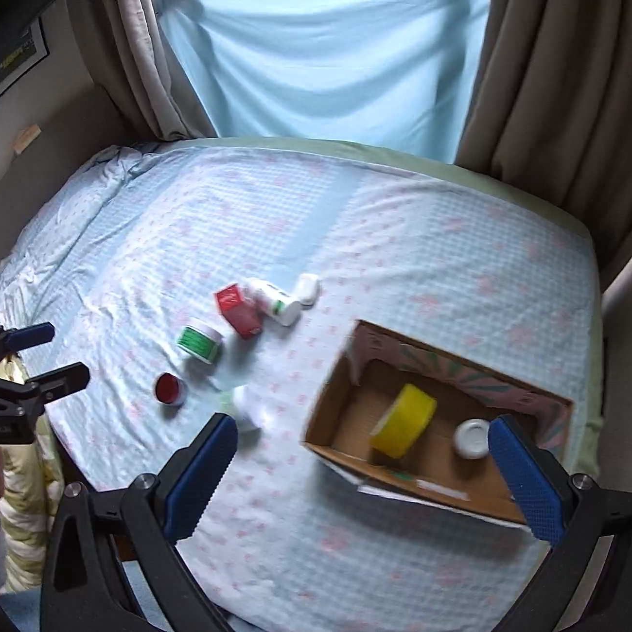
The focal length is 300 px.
- From the camera's view, which of right or left makes the statement 'the red-lidded jar at 170,389 lies to the ___ of the white-capped jar at 472,438' untrue?
= right
- In which direction, rightward or leftward from the camera, would a sideways sweep of the green jar at 198,342 bring it into contact with the yellow tape roll?
= rightward
- Which side of the green jar at 198,342, left or right from the camera's view, is nearer to the white-capped jar at 472,438 for a hand to reach in?
= right
- Looking at a see-through print of this image from behind, is the white bottle at 275,302 to the right or left of the red-lidded jar at 170,389?
= left
